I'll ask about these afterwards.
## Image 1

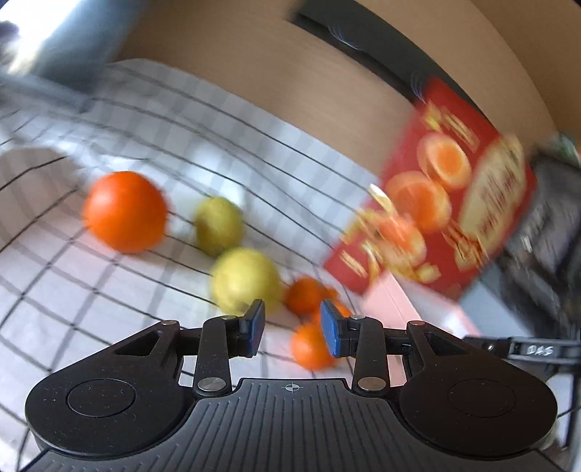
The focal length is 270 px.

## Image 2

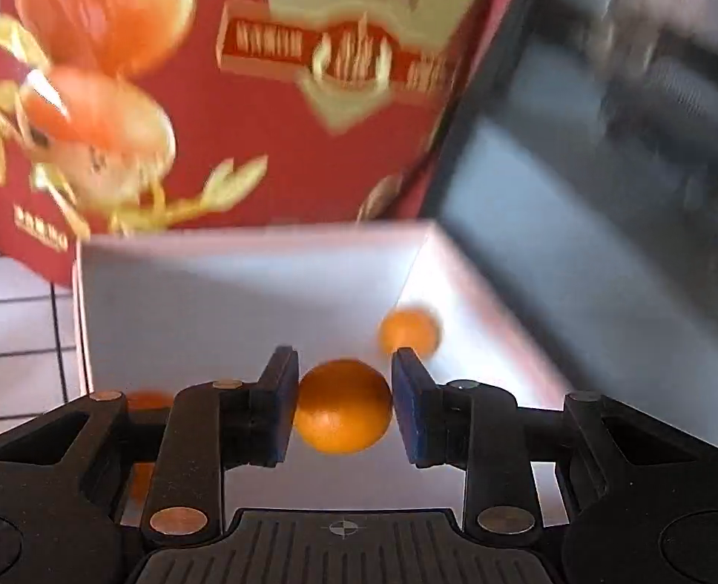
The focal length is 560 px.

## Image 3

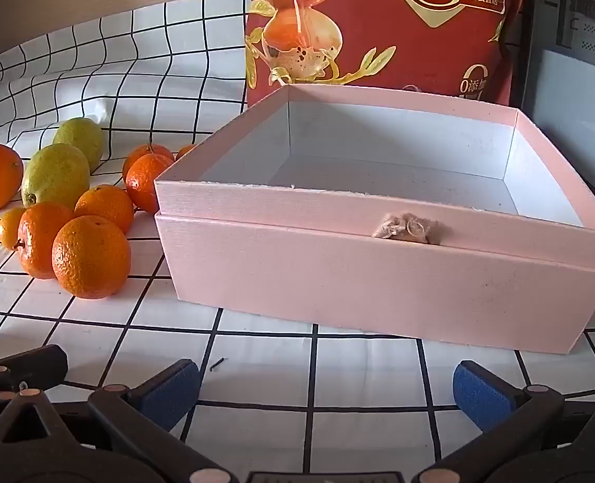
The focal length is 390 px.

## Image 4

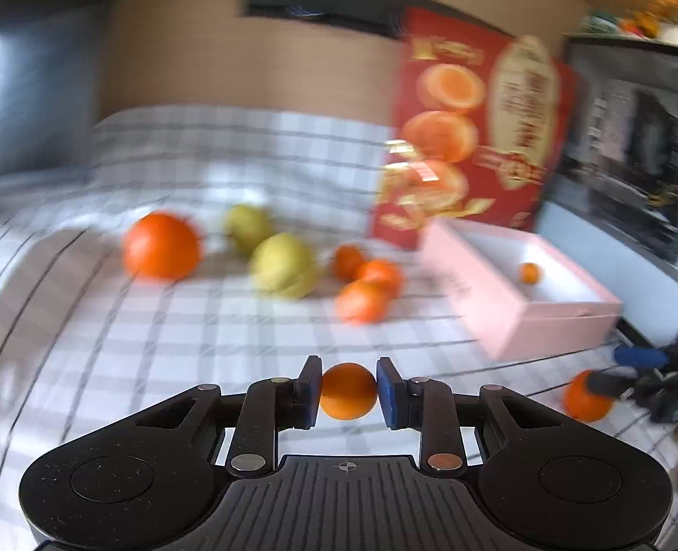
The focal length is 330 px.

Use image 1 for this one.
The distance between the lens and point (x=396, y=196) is 0.355 m.
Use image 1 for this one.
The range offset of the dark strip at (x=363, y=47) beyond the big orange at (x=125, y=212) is 0.128 m.
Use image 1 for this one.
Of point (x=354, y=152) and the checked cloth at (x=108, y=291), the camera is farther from point (x=354, y=152).
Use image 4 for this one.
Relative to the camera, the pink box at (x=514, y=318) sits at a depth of 0.253 m.
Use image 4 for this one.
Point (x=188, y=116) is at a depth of 0.394 m.
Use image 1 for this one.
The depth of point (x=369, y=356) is 0.073 m.
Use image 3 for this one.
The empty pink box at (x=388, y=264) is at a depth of 0.147 m.
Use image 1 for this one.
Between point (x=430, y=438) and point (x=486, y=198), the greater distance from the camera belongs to point (x=486, y=198).
